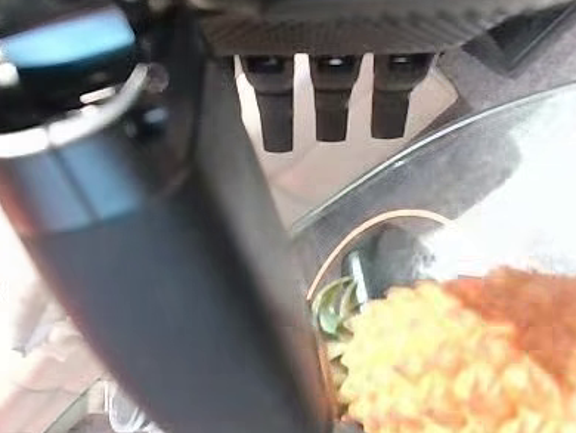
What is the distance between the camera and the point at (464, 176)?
~301 mm.
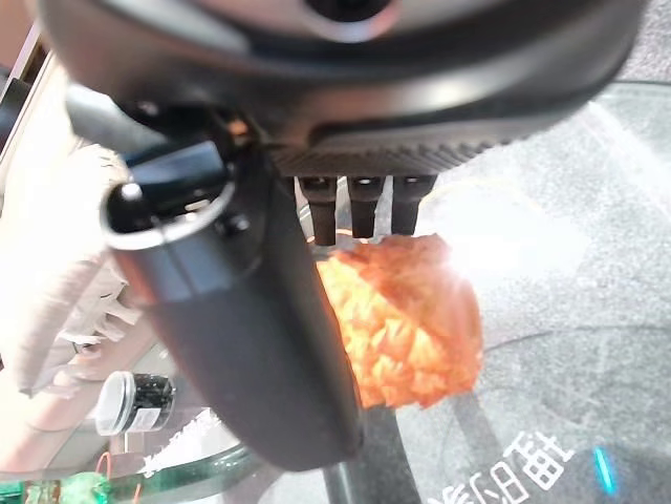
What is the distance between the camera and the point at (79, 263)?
~472 mm.
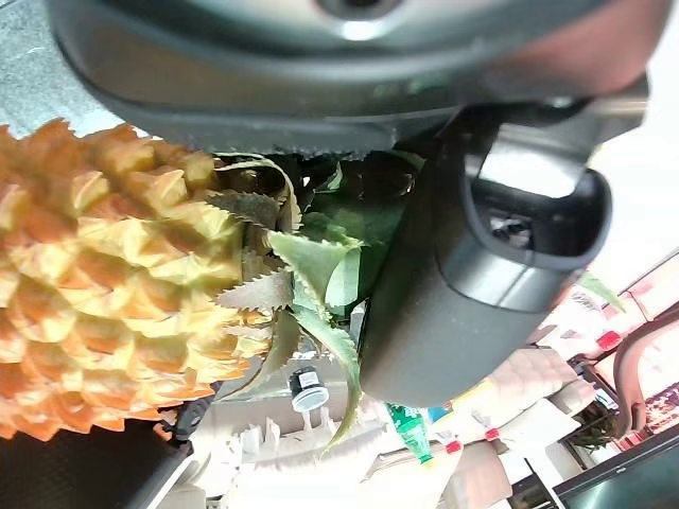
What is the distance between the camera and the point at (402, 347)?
~75 mm.
